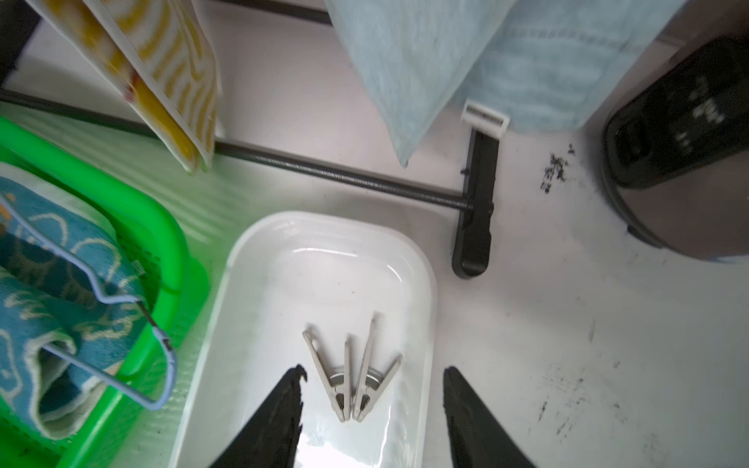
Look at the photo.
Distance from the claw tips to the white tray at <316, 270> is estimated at 6.9 in.
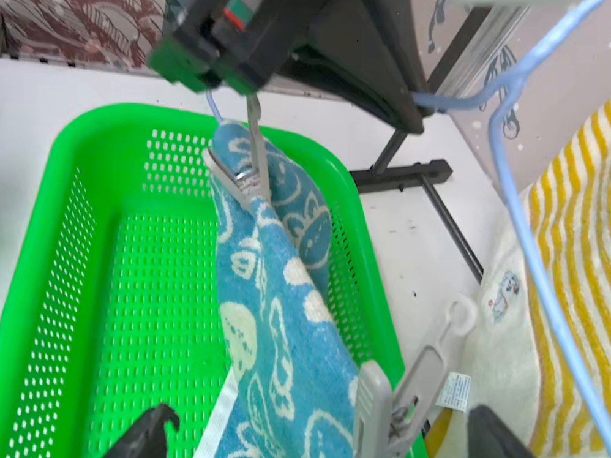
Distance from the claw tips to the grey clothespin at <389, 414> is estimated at 1.9 in.
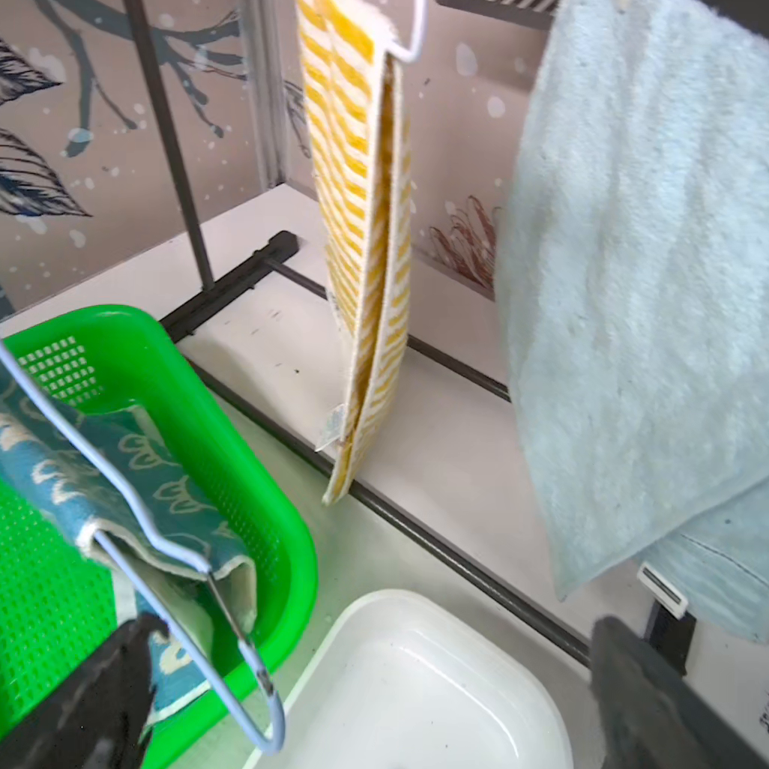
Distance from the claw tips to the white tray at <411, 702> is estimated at 13.0 in.
